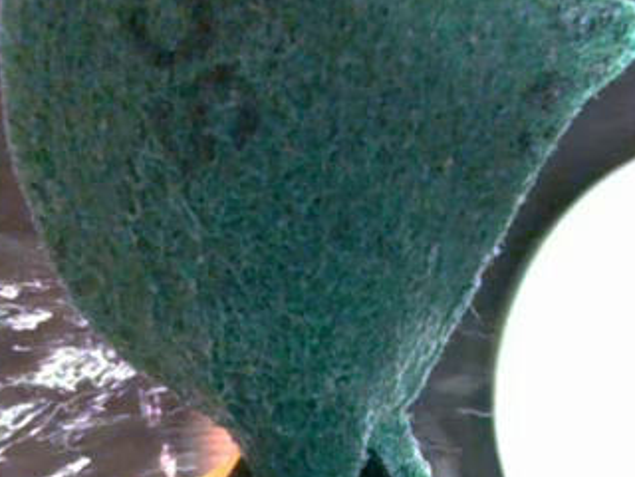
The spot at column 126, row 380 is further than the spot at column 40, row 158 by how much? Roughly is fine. 5 inches.
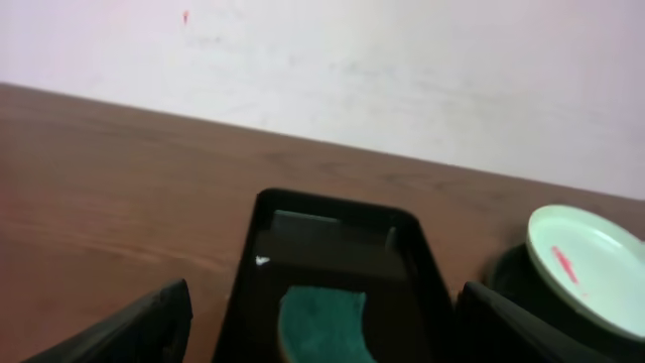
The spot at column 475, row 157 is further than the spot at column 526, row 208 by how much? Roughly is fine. 3 inches.
